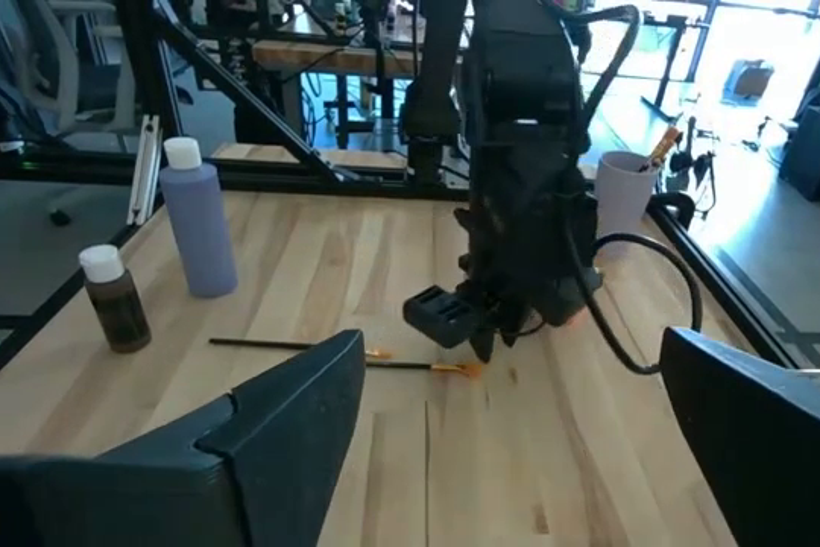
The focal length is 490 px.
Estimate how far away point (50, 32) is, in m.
1.841
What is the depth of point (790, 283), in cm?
227.7
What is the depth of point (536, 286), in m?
0.366
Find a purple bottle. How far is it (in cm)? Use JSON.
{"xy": [189, 177], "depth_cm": 45.5}
